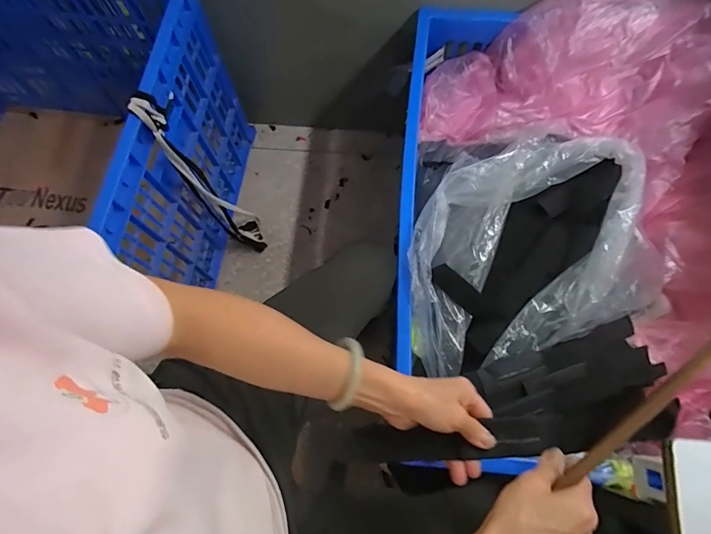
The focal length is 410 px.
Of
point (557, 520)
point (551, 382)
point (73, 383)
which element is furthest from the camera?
point (551, 382)

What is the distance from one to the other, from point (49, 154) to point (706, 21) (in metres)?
1.600

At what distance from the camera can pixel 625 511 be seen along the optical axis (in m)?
0.522

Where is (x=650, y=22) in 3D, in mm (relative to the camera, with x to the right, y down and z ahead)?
(517, -429, 724)

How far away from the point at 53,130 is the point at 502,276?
1.321 meters

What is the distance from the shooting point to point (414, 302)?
2.114 ft

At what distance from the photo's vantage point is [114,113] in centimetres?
125.2

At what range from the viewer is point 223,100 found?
1.018 meters

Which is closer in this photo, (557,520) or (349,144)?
(557,520)

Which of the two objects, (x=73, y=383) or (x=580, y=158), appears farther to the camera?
(x=580, y=158)

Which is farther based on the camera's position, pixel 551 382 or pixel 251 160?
pixel 251 160

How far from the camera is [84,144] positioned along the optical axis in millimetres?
1242

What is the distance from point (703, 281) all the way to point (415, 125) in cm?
54.3

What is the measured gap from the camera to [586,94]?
0.772 m

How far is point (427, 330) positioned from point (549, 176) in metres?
0.304

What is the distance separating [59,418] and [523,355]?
0.616 metres

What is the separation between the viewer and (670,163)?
725 millimetres

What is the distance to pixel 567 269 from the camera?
65.4cm

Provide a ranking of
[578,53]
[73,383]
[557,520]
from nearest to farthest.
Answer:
[73,383] → [557,520] → [578,53]

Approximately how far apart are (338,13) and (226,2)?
26.2 centimetres

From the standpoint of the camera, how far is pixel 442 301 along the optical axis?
683mm

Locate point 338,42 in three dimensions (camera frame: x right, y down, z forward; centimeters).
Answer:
(-4.3, -57.6, 105.8)

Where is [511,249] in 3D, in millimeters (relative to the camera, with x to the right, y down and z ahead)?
(254, -28, 673)
